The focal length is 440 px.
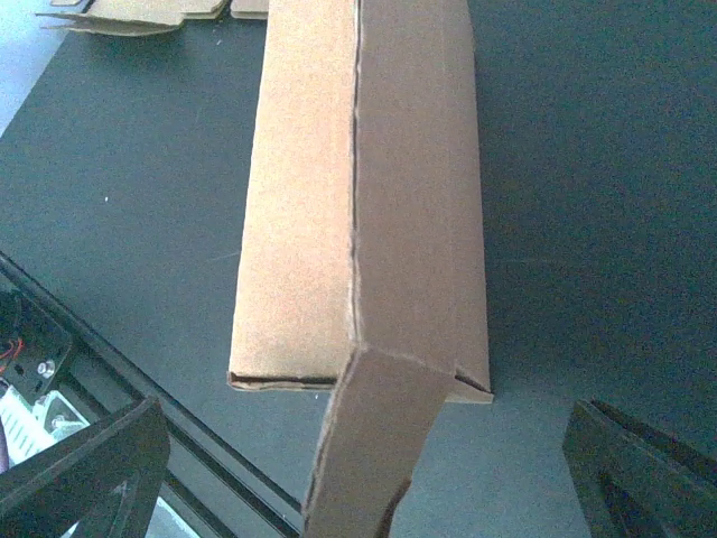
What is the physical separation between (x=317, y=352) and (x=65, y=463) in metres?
0.059

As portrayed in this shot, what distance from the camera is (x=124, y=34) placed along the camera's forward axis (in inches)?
18.00

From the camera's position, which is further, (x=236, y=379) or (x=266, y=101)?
(x=266, y=101)

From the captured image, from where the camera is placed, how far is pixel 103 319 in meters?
0.399

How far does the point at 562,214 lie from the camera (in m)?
0.280

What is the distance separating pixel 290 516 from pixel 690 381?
0.823 feet

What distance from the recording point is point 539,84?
1.021ft

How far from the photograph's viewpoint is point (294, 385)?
0.115m

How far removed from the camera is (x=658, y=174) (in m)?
0.266

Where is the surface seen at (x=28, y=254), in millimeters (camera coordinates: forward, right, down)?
(467, -350, -17)

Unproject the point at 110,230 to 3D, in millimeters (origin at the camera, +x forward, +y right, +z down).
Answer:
(430, -241, -40)

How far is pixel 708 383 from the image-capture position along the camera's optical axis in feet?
0.750

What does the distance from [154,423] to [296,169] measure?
0.258 ft

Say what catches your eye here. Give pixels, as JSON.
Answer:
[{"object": "box", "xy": [370, 168]}]

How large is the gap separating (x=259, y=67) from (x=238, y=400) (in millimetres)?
306

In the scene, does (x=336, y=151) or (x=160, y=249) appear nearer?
(x=336, y=151)

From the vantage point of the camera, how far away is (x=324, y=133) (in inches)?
5.22

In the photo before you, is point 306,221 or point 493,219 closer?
point 306,221
